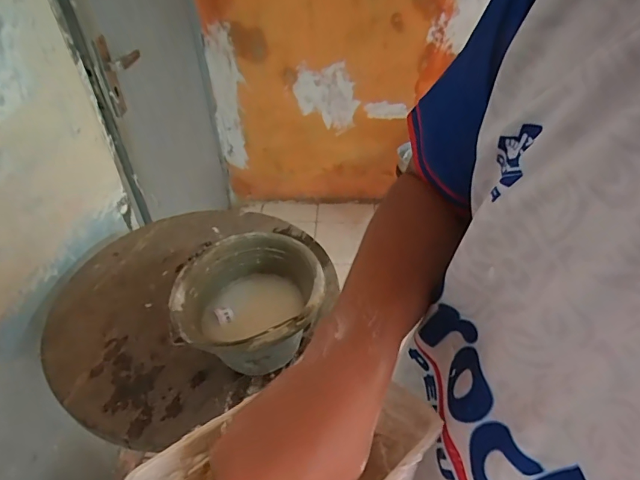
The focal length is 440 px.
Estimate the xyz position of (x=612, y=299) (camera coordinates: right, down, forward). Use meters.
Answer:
(0.134, 0.027, 0.201)

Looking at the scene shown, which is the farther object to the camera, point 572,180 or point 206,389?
point 206,389

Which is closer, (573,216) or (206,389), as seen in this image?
(573,216)

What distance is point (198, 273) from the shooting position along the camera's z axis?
2.548 feet

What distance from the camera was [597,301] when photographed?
207 millimetres

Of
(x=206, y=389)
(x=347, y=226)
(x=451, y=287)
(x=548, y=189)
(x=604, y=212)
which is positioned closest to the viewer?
(x=604, y=212)

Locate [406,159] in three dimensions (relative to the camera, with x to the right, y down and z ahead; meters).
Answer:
(0.343, -0.319, 1.742)

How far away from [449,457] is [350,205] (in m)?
2.11

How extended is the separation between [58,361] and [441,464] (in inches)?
29.59

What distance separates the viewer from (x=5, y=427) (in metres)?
0.86

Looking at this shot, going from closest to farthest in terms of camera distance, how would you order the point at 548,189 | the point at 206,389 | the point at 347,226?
the point at 548,189 → the point at 206,389 → the point at 347,226

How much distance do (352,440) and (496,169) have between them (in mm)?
183

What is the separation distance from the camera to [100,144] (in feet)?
3.99

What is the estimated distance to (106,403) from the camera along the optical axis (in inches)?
29.61

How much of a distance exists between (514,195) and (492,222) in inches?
0.85

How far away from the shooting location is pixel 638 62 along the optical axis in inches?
7.29

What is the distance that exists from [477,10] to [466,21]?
0.173ft

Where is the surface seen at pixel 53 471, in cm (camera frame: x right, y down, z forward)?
(-61.0, 53.2, 100.6)

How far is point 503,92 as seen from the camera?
9.91 inches

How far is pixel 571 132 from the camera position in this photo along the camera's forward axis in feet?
0.68

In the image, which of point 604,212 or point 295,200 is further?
point 295,200

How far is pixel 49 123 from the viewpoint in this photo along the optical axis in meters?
0.99

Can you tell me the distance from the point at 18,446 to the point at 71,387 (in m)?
0.25
